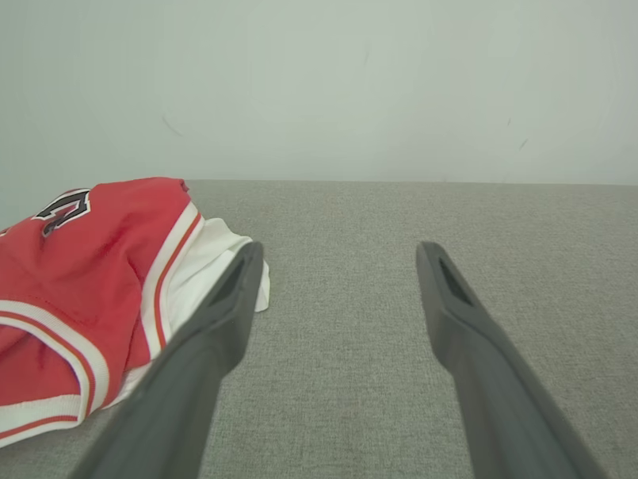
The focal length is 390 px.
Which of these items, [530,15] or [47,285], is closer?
[47,285]

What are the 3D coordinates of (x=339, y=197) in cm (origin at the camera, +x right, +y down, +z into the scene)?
(2.2, -4.7, 42.1)

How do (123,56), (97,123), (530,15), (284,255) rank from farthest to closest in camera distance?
1. (97,123)
2. (123,56)
3. (530,15)
4. (284,255)

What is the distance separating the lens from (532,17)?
490mm

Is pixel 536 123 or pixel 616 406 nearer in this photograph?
pixel 616 406

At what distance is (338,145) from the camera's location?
0.604 metres

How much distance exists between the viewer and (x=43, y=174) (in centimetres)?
65.4

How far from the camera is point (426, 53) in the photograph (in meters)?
0.522

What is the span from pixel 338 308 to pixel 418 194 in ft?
0.656

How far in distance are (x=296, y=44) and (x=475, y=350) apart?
0.542 meters

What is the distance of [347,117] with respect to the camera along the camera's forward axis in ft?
1.897

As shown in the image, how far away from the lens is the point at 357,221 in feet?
1.216

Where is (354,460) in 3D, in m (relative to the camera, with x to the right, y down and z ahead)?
(0.018, 0.112, 0.204)

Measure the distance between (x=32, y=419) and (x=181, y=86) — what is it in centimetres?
48.4

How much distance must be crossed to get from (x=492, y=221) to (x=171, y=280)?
0.952ft

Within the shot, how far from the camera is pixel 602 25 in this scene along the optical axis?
489 millimetres

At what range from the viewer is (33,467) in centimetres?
20.7

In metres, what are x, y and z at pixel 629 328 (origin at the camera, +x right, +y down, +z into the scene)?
(0.213, 0.062, 0.257)

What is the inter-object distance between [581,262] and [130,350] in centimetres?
34.3

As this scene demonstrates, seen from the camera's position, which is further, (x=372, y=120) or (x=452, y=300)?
(x=372, y=120)

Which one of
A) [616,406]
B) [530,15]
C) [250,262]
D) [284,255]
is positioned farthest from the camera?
[530,15]

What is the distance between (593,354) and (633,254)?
0.142 meters

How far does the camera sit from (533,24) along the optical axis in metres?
0.494
